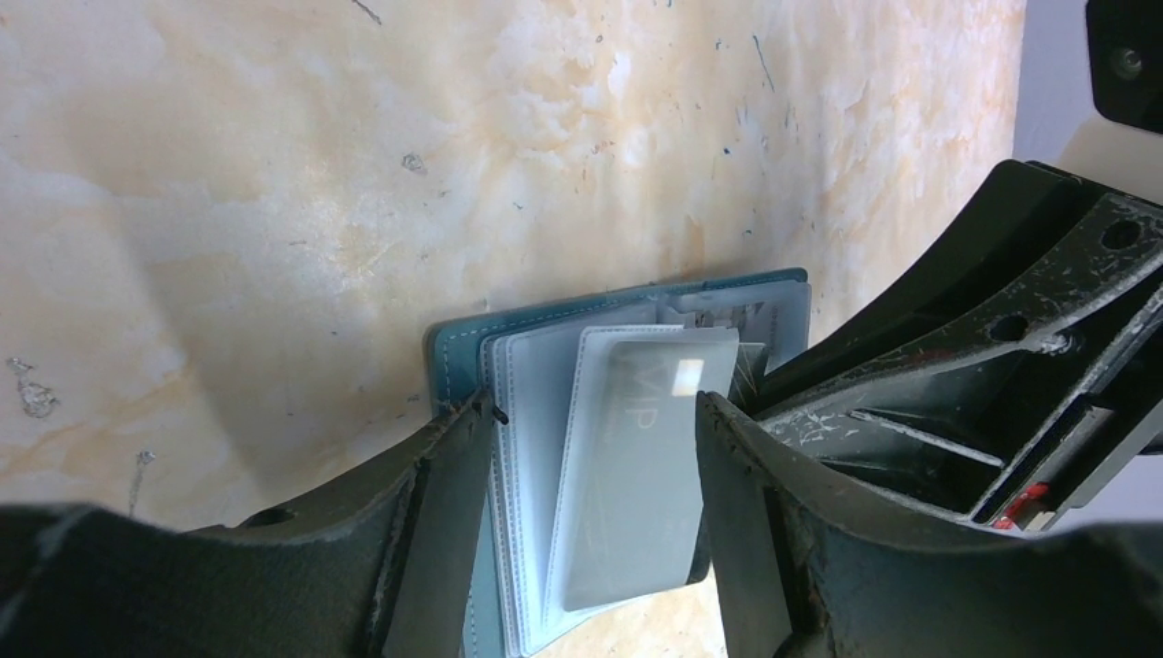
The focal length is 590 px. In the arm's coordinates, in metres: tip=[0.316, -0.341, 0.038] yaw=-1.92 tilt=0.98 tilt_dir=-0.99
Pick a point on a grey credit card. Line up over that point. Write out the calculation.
Grey credit card: at (639, 510)
Where the gripper would land: (577, 401)
Offset right in the picture: about 0.027 m
Offset up in the picture: about -0.038 m
Picture right, in the arm's axes = (cos(yaw), sin(yaw)) = (cos(-1.92), sin(-1.92)) = (-0.342, -0.940)
Picture up, in the arm's axes = (-sin(yaw), cos(yaw)) = (0.940, -0.342)
Move = offset right * picture right + offset up * picture up = 0.027 * (-0.342, -0.940) + (-0.038) * (0.940, -0.342) = (-0.045, -0.012) m
Goal = tip + move = (0.316, -0.341) + (-0.045, -0.012) = (0.271, -0.353) m
Length of the move = sqrt((-0.045)^2 + (-0.012)^2) = 0.047 m
Lined up to begin with (within 0.02 m)? 0.047 >= 0.02, so no
